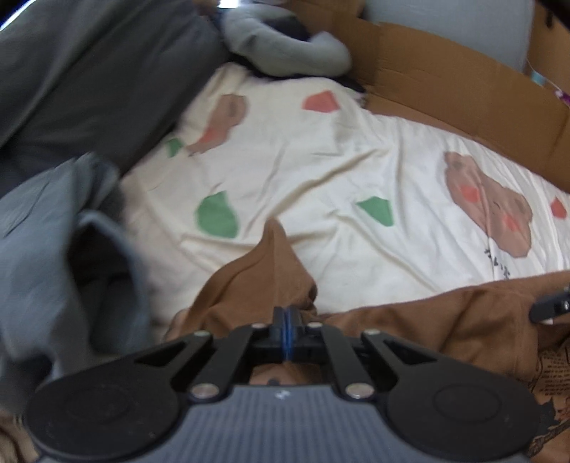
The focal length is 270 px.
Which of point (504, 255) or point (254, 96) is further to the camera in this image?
point (254, 96)

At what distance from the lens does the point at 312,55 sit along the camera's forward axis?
408 millimetres

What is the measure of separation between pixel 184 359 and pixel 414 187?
0.37 m

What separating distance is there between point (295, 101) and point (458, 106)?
419 millimetres

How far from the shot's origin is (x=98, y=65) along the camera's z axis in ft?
0.84

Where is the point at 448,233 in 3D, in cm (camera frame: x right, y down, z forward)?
(21.4, -2.0, 29.7)

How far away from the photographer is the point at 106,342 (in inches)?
8.41

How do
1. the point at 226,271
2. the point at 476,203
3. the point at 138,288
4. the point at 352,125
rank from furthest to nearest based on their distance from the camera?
the point at 352,125 → the point at 476,203 → the point at 226,271 → the point at 138,288

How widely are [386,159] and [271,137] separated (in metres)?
0.19

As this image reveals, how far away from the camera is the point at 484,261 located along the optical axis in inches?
10.51

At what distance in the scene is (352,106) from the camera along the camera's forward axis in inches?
17.17

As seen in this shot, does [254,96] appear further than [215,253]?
Yes

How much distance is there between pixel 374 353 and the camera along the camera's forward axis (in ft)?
0.26

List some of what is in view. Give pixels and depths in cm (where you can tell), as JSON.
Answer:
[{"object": "light grey sleeve", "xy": [285, 46], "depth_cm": 38.5}, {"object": "grey-blue garment", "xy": [53, 249]}, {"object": "brown garment", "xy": [410, 321]}, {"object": "cream bedsheet", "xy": [321, 171], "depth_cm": 35.8}, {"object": "dark grey blanket", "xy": [89, 71]}]

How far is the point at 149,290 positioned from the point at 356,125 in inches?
16.50

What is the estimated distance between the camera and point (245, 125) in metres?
0.41

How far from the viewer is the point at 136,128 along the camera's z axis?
0.36 metres

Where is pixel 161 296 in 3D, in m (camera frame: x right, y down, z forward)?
(-0.135, 0.052, 0.260)
